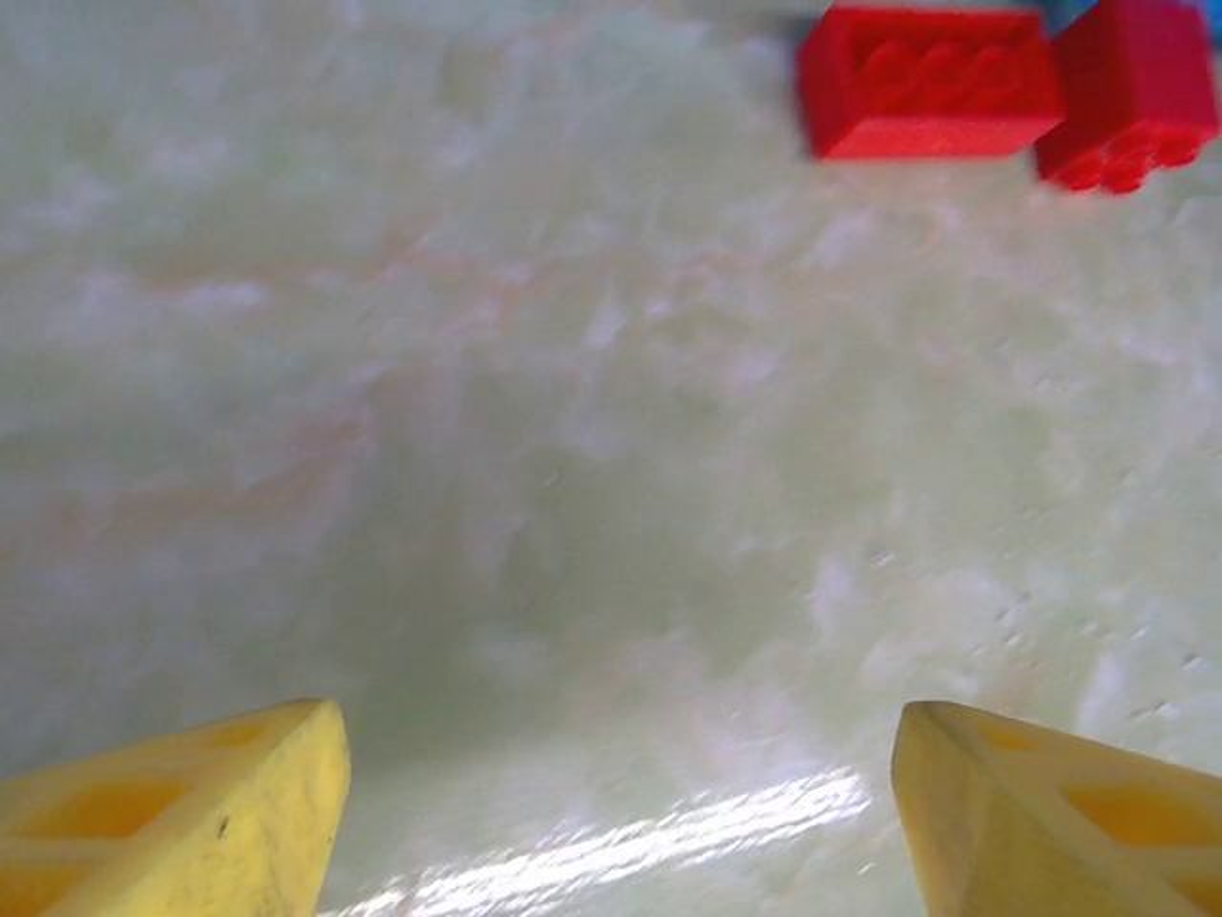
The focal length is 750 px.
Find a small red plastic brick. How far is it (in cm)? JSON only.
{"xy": [898, 85], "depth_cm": 18.5}
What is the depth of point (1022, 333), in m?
0.21
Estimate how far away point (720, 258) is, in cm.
18.9
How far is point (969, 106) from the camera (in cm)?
19.1
